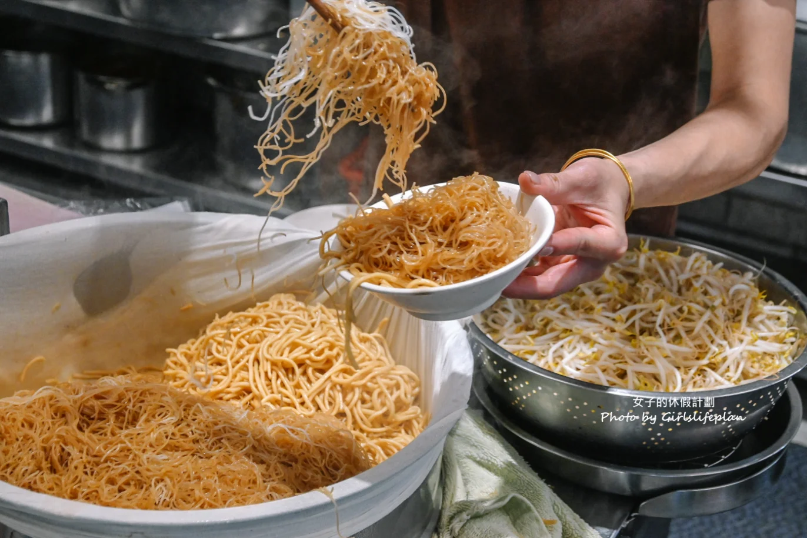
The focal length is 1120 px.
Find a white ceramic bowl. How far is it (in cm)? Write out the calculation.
Pixel: (476, 286)
Edges: (397, 306), (553, 221)
Span in the image = √((553 - 397)² + (306 - 221)²) = 178 px
Physical span ≈ 10.9 cm
Depth = focal length × physical span / span in the image = 1120 × 10.9 / 178 = 68.6 cm
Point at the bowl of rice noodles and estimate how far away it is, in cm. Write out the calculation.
Pixel: (442, 246)
Edges: (329, 266), (553, 225)
Span in the image = √((553 - 329)² + (266 - 225)²) = 228 px
Physical span ≈ 14.8 cm
Depth = focal length × physical span / span in the image = 1120 × 14.8 / 228 = 72.7 cm
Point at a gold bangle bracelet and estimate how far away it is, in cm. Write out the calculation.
Pixel: (610, 158)
Edges: (583, 150), (634, 200)
Span in the image = √((634 - 583)² + (200 - 150)²) = 71 px
Physical span ≈ 5.1 cm
Depth = focal length × physical span / span in the image = 1120 × 5.1 / 71 = 80.5 cm
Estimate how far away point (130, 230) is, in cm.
88.8
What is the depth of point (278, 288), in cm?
95.3
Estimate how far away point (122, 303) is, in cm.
90.0
